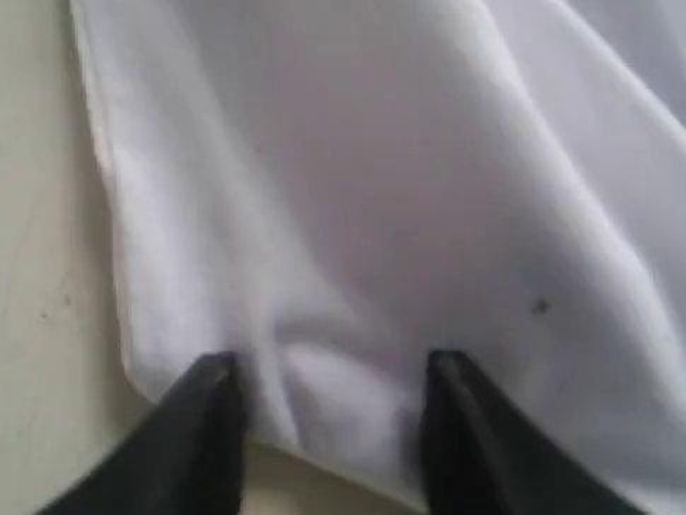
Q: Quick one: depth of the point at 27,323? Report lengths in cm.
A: I'd estimate 12.6 cm.
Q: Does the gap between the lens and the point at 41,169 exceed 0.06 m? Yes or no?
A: Yes
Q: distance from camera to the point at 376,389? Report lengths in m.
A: Roughly 0.132 m from the viewpoint.
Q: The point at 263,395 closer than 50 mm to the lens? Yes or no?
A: No
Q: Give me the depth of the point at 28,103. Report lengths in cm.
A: 12.8 cm or so.
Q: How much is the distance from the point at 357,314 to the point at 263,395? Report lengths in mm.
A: It's about 23 mm.
